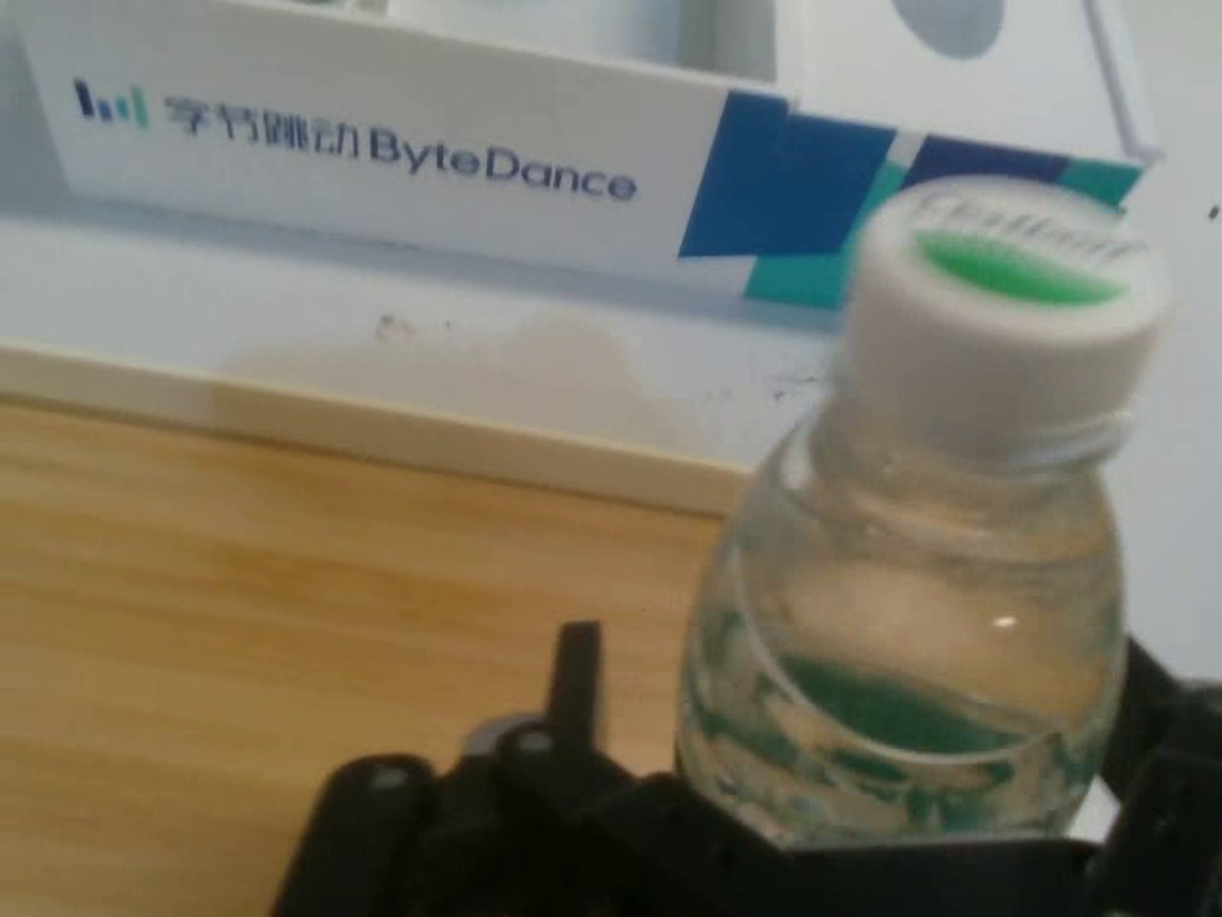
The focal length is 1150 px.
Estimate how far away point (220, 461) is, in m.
0.300
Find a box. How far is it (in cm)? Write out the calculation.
Location: (728, 170)
Edge pixels: (58, 154), (1156, 154)
Span in the image = 1156 - 58 = 1098 px
Physical span ≈ 30.3 cm
Distance = focal length · physical span / span in the image = 1150 · 30.3 / 1098 = 31.7 cm
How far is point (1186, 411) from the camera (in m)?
0.374
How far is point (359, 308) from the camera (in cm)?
33.7
